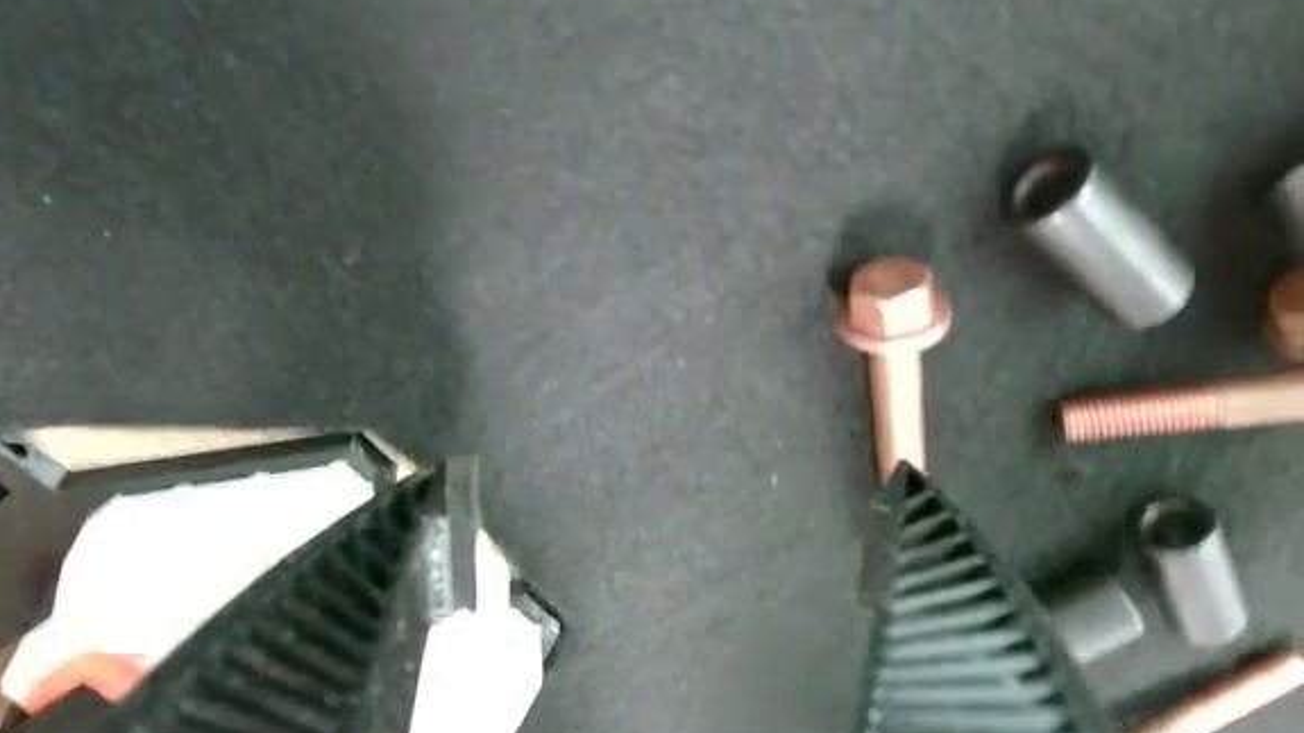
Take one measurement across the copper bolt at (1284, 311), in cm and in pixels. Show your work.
True span ≈ 1.6 cm
Edge pixels: (1284, 273), (1284, 357)
Span in pixels = 357 - 273 = 84 px
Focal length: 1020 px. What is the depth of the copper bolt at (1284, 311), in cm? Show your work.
Distance from the camera = focal length · true span / span in pixels = 1020 · 1.6 / 84 = 19.4 cm
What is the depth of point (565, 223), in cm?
18.1
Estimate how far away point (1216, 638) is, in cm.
22.5
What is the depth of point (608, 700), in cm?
22.7
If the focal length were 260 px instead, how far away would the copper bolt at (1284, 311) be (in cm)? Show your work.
Distance from the camera = focal length · true span / span in pixels = 260 · 1.6 / 84 = 5.0 cm
